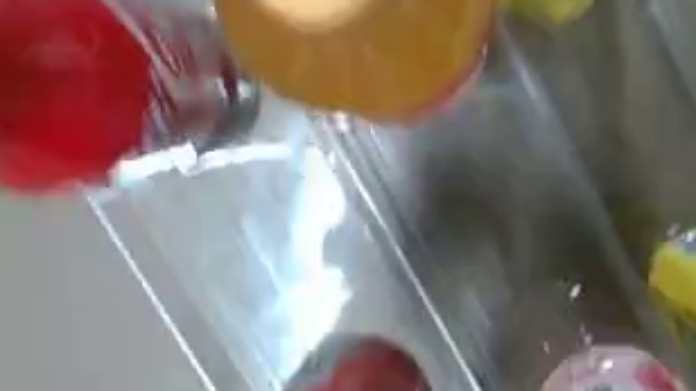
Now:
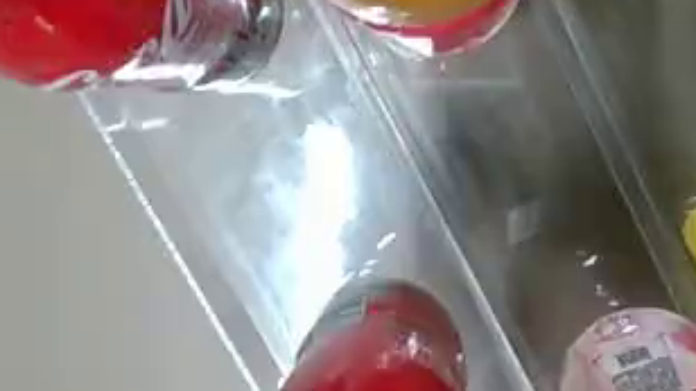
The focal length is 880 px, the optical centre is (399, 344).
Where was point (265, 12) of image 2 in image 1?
[243, 94]
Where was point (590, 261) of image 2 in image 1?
[574, 291]
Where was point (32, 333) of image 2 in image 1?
[36, 375]
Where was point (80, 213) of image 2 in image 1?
[79, 261]
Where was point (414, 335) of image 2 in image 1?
out of view
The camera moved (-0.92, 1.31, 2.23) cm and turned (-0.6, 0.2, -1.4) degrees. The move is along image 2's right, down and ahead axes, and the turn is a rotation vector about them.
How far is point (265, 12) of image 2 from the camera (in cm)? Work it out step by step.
In image 1: (243, 94)
Lens distortion: small
With the camera's turn undone = (243, 94) rotated by (0.6, -0.2, 1.4) degrees = (246, 80)
Shift in y = 80 - 12 = 68 px
Pixels from centre = 80 - 344 = -264 px
Depth = (focal length * move down - pixels from centre * move ahead) / shift = (880 * 1.31 - (-264) * 2.23) / 68 = (1152.8 - (-588.72)) / 68 = 1741.52 / 68 = 25.6 cm
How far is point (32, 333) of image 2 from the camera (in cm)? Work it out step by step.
In image 1: (36, 375)
Lens distortion: small
With the camera's turn undone = (36, 375) rotated by (0.6, -0.2, 1.4) degrees = (32, 357)
Shift in y = 357 - 333 = 24 px
Pixels from centre = 357 - 344 = 13 px
Depth = (focal length * move down - pixels from centre * move ahead) / shift = (880 * 1.31 - 13 * 2.23) / 24 = (1152.8 - 28.99) / 24 = 1123.81 / 24 = 46.8 cm
